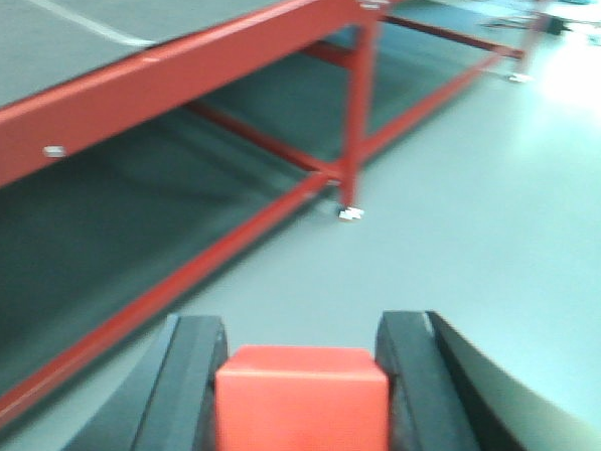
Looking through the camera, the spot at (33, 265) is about five feet away.
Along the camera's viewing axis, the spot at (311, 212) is six feet out.
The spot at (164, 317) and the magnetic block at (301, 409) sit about four feet from each other.
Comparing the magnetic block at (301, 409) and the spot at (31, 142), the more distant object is the spot at (31, 142).
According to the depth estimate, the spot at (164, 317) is four feet from the camera.
